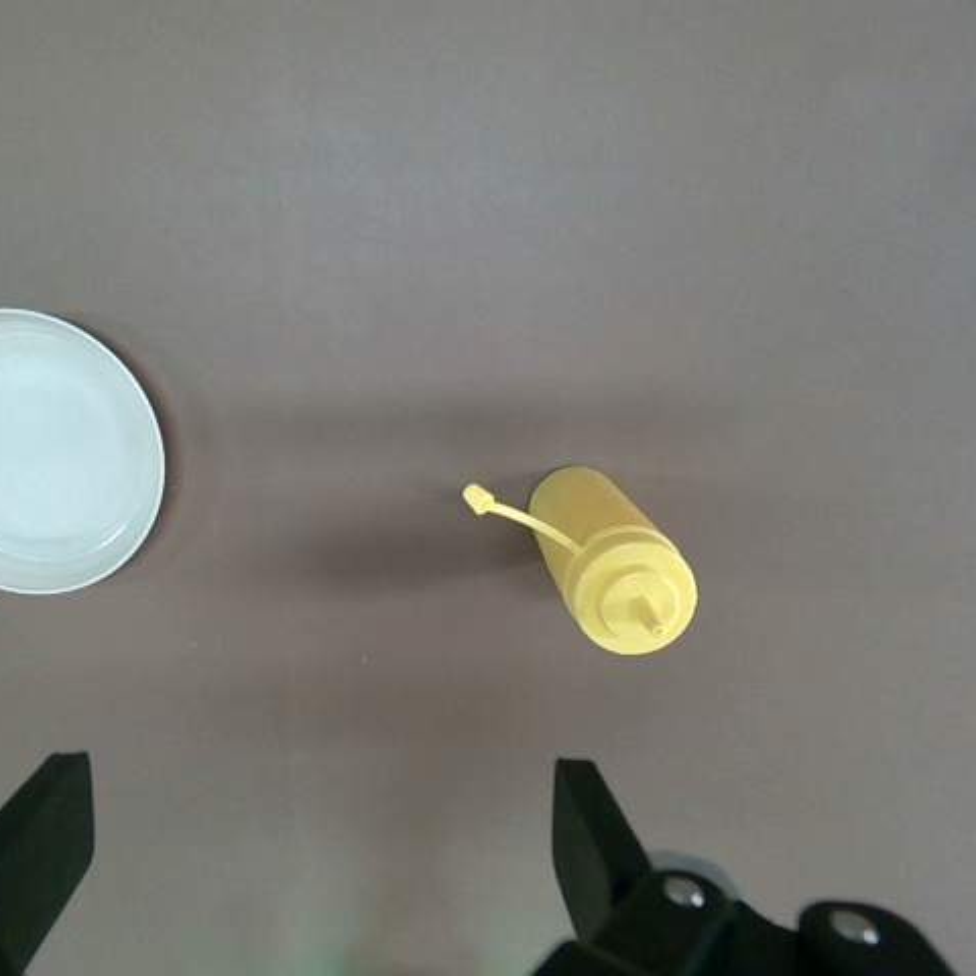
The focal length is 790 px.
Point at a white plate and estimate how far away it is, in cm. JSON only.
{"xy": [21, 446], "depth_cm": 55.1}
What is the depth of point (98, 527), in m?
0.562
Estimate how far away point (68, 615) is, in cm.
58.8
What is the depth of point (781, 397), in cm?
52.6
